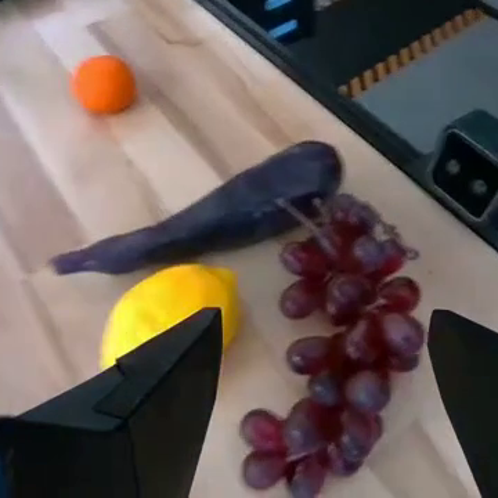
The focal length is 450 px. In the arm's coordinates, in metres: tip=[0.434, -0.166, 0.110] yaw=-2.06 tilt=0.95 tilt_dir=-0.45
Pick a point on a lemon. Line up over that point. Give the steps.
Lemon: at (187, 288)
Where the gripper would land: (333, 417)
Offset right in the picture ≈ -0.063 m
Offset up in the picture ≈ 0.055 m
Picture right, in the arm's axes = (cos(yaw), sin(yaw)) = (cos(-2.06), sin(-2.06)) = (-0.470, -0.883)
Picture up, in the arm's axes = (-sin(yaw), cos(yaw)) = (0.883, -0.470)
Move = offset right · picture right + offset up · picture up = -0.063 · (-0.470, -0.883) + 0.055 · (0.883, -0.470) = (0.078, 0.030) m
Target = tip + move = (0.434, -0.166) + (0.078, 0.030) = (0.512, -0.136) m
Length of the move = √(0.078² + 0.030²) = 0.084 m
Lined up before moving (within 0.02 m)? 0.084 ≥ 0.02, so no
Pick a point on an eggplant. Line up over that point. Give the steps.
Eggplant: at (242, 213)
Where the gripper would land: (333, 417)
Offset right in the picture ≈ -0.043 m
Offset up in the picture ≈ 0.107 m
Picture right, in the arm's axes = (cos(yaw), sin(yaw)) = (cos(-2.06), sin(-2.06)) = (-0.470, -0.883)
Picture up, in the arm's axes = (-sin(yaw), cos(yaw)) = (0.883, -0.470)
Move = offset right · picture right + offset up · picture up = -0.043 · (-0.470, -0.883) + 0.107 · (0.883, -0.470) = (0.115, -0.012) m
Target = tip + move = (0.434, -0.166) + (0.115, -0.012) = (0.549, -0.178) m
Length of the move = √(0.115² + (-0.012)²) = 0.116 m
Lined up before moving (within 0.02 m)? 0.116 ≥ 0.02, so no
